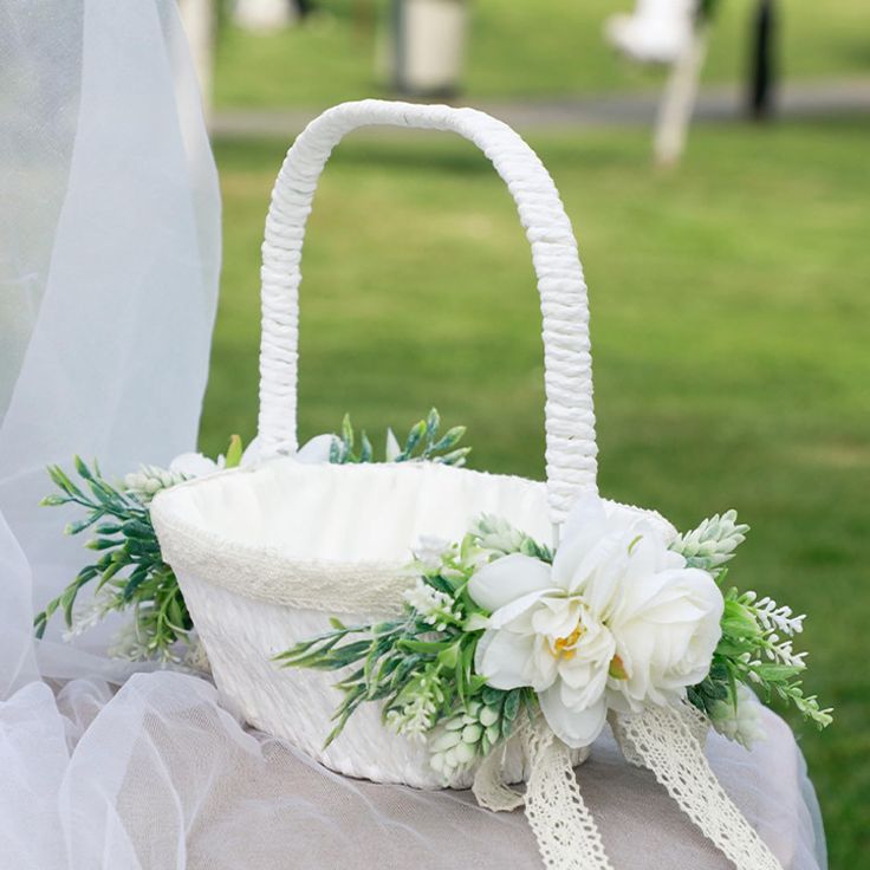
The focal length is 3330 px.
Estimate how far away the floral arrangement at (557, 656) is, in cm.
126.8
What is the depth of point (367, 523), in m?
1.340
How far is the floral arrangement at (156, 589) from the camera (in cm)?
141.1
